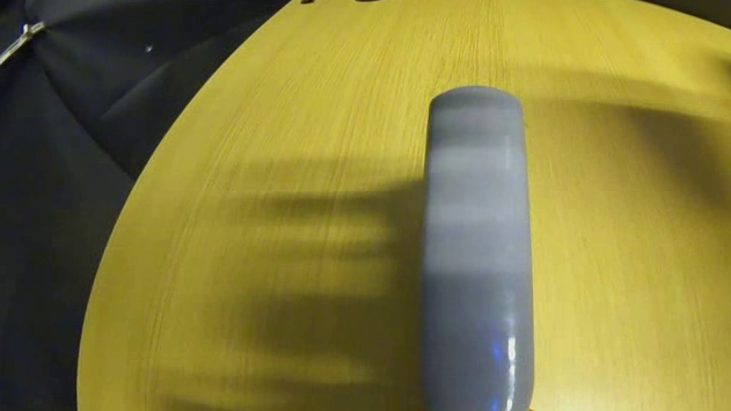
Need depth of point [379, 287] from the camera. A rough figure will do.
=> 20 centimeters
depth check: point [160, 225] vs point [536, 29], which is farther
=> point [536, 29]
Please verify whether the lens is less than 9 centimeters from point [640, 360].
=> no
